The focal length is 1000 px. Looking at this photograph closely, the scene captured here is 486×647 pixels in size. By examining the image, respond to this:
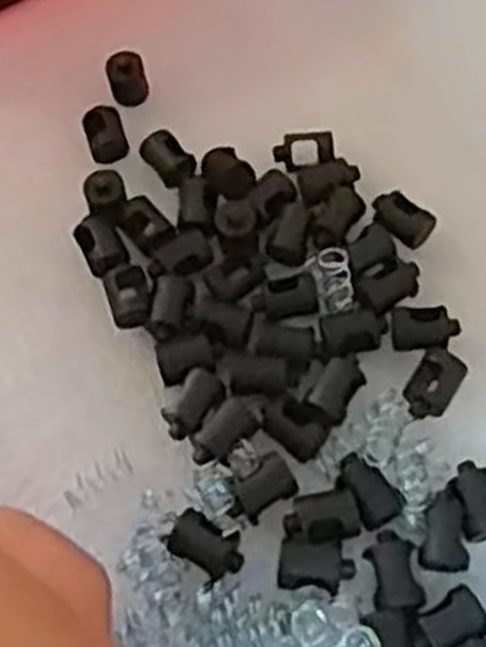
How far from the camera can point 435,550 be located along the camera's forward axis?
0.661ft

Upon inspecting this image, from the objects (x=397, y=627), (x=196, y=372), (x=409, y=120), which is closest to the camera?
(x=397, y=627)

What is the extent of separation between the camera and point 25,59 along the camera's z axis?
0.264 m

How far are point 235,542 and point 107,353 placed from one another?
52 mm

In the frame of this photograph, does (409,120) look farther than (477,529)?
Yes

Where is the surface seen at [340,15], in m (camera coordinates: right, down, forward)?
(0.027, -0.084, 0.263)

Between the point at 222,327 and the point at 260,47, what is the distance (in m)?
0.083

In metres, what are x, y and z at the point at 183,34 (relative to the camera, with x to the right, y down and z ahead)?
(-0.016, -0.079, 0.263)

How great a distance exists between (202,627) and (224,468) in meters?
0.030

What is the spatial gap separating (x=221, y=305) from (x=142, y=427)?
0.103 ft

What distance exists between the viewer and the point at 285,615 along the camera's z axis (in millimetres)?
201

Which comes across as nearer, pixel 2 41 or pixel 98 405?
pixel 98 405

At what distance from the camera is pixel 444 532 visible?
202 mm

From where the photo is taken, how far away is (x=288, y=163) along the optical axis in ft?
0.793

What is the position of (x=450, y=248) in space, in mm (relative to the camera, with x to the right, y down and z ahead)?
(49, -18, 235)

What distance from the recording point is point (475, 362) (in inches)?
8.82

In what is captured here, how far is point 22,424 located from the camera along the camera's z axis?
22.2cm

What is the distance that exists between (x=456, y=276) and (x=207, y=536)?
8.2 centimetres

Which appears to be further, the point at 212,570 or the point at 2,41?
the point at 2,41

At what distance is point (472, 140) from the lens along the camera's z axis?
24.7 cm

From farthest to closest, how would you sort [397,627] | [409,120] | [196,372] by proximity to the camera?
[409,120]
[196,372]
[397,627]

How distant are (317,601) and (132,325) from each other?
0.071 metres

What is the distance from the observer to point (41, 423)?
0.729 feet
